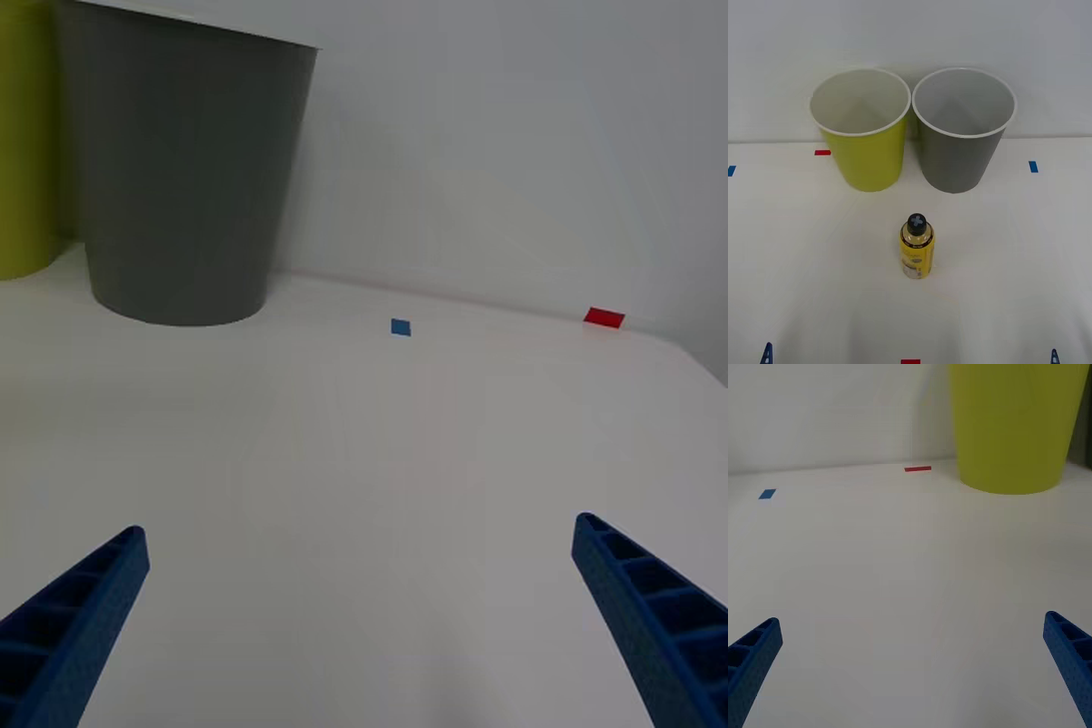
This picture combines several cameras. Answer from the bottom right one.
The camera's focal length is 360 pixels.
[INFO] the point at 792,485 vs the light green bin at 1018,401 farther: the point at 792,485
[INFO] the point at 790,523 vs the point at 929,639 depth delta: 18.6 centimeters
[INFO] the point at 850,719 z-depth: 23.8 centimeters
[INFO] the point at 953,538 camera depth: 41.3 centimeters
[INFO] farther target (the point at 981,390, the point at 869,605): the point at 981,390
